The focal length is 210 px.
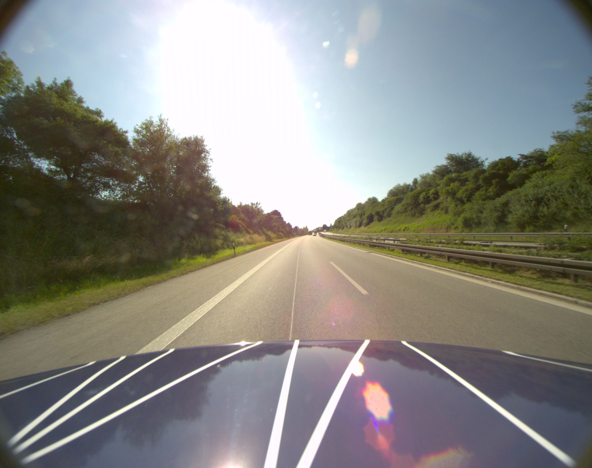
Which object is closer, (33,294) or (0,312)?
(0,312)

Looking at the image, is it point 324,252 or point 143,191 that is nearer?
point 324,252

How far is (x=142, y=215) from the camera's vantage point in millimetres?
18362

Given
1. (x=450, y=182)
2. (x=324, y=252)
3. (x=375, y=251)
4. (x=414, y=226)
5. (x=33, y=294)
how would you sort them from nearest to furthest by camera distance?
(x=33, y=294), (x=375, y=251), (x=324, y=252), (x=450, y=182), (x=414, y=226)

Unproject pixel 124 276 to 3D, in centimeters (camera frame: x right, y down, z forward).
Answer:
(-787, 184, 946)

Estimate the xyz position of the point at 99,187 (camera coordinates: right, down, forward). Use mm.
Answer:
(-16125, -3982, 16918)

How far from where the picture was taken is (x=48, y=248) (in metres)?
7.97

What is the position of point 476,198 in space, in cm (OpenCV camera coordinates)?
(2619, -553, 3033)

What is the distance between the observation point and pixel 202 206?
80.0ft

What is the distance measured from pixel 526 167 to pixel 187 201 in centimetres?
4539

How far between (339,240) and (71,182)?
32463mm

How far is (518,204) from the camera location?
2309 centimetres

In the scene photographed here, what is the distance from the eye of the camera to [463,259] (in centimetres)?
742

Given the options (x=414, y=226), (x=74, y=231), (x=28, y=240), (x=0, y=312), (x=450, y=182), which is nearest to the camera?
(x=0, y=312)

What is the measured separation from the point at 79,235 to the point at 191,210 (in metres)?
15.2

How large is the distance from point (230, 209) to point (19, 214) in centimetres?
3284

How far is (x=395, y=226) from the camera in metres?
58.0

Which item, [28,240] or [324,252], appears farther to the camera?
[324,252]

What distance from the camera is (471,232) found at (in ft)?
92.7

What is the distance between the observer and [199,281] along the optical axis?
304 inches

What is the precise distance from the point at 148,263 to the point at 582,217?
3296 cm

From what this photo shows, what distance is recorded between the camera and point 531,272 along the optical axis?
206 inches

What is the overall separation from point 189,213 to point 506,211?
36.3m
